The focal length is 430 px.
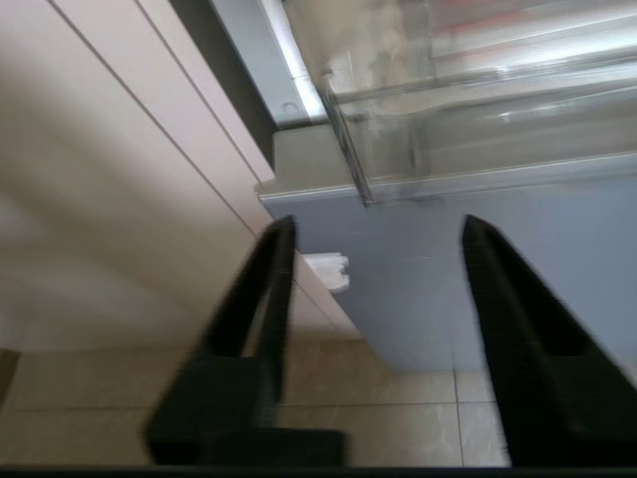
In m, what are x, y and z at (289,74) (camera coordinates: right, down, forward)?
(-0.019, -0.110, 0.290)

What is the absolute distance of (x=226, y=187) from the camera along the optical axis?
0.433 metres

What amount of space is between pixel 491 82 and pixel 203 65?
19.8 centimetres

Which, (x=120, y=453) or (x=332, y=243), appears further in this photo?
(x=120, y=453)

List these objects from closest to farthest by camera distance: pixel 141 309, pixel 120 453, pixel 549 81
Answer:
pixel 549 81, pixel 141 309, pixel 120 453

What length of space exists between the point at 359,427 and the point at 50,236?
2.409 ft

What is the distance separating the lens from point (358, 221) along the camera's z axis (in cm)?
32.4

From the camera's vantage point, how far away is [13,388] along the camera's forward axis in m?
1.252

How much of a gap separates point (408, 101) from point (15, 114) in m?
0.302

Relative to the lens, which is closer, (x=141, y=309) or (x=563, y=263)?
(x=563, y=263)

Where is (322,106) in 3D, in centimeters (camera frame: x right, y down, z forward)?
(0.3, -9.6, 31.3)

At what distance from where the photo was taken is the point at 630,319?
51.9 cm

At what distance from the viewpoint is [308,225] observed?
0.333m

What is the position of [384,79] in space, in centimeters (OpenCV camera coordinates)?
(4.5, -10.8, 29.1)

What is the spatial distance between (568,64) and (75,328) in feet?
3.216

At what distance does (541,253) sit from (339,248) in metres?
0.172

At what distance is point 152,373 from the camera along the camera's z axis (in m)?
1.116

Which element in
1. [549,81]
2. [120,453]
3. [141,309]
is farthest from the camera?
[120,453]

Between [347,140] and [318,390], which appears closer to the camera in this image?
[347,140]

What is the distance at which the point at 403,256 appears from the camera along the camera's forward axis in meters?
0.371

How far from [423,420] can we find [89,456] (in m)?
0.827

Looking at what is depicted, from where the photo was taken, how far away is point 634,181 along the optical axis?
0.269m

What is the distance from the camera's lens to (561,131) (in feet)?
0.924
